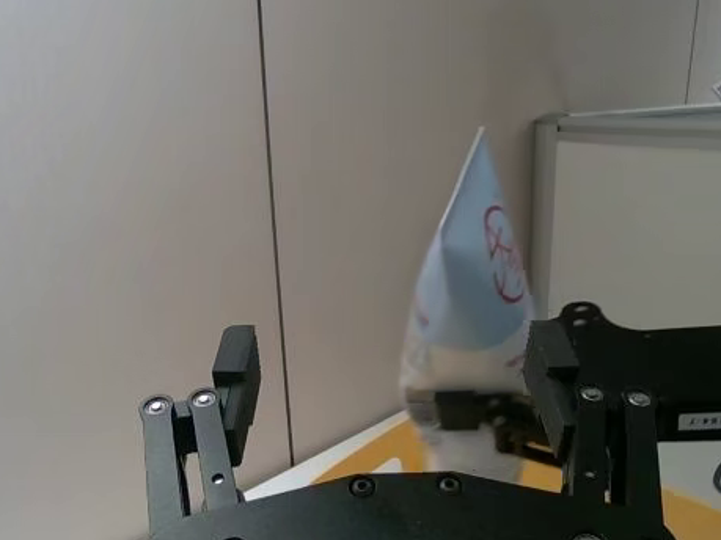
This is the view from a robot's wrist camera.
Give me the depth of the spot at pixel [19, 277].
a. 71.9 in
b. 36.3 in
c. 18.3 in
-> c
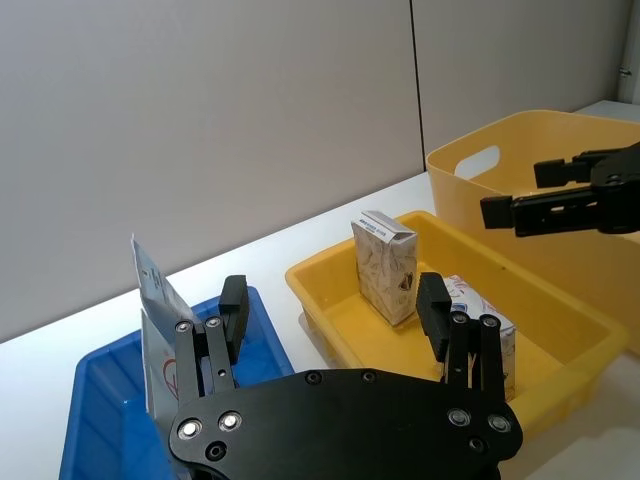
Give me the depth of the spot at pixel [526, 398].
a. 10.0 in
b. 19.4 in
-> a
